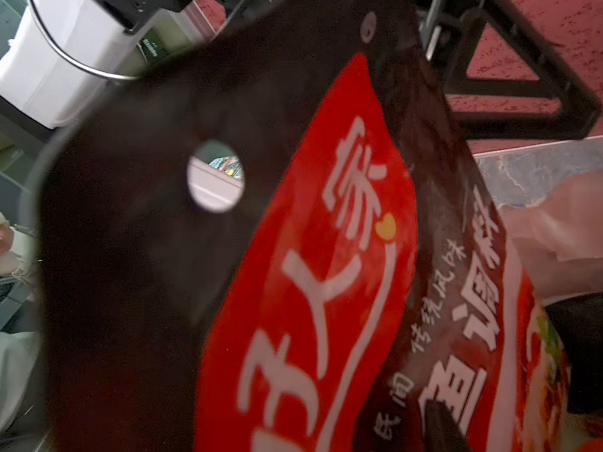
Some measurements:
[INFO] point [69, 100] depth estimate: 303 millimetres.
[INFO] point [324, 428] depth estimate: 71 millimetres.
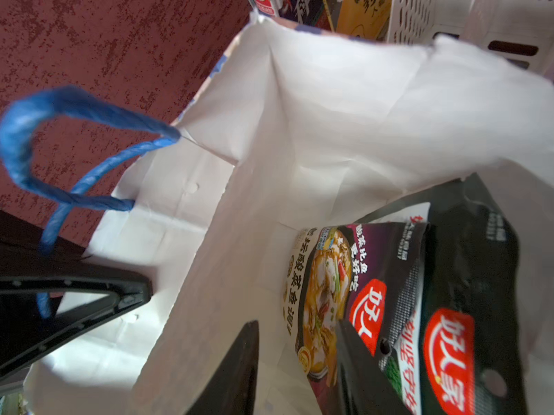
[INFO] point [431, 130] depth estimate: 102 millimetres.
[INFO] point [163, 242] depth estimate: 138 millimetres.
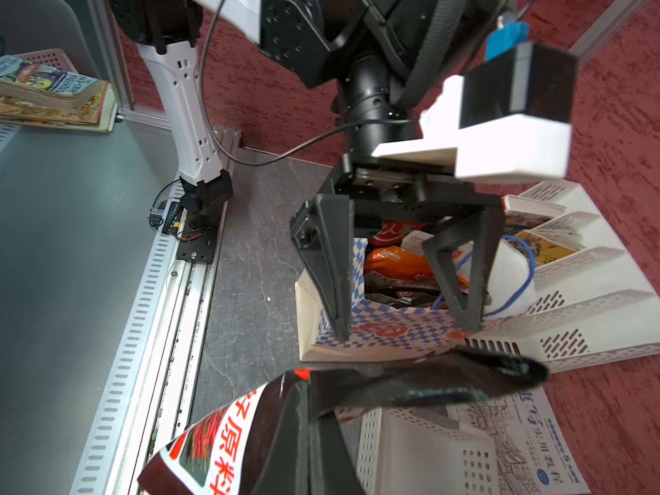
[INFO] point [595, 305] depth estimate: 557 millimetres.
[INFO] point [608, 276] depth estimate: 592 millimetres.
